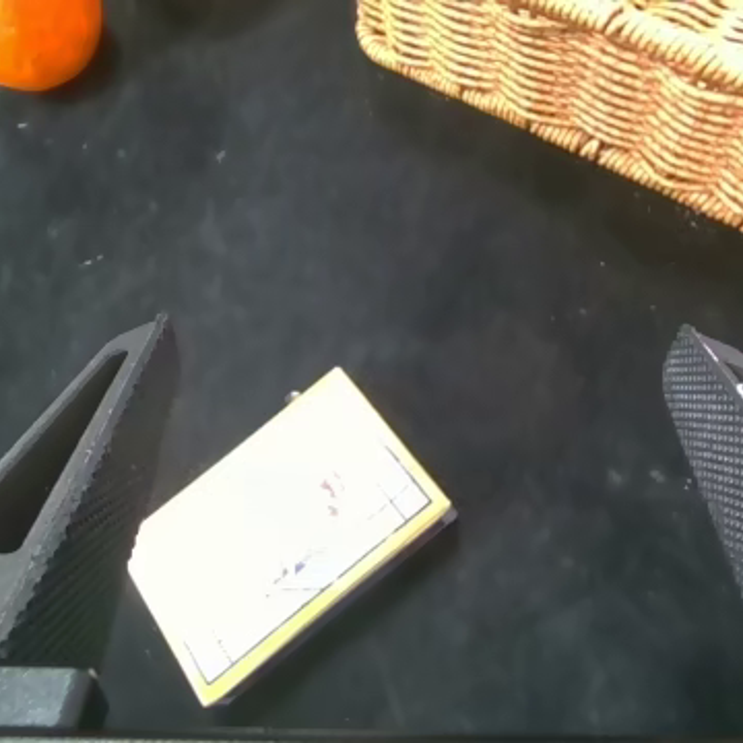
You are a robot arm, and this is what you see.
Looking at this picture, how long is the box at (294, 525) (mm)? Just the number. 97
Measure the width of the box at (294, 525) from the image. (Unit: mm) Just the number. 63
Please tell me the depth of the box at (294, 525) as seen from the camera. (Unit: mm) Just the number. 215
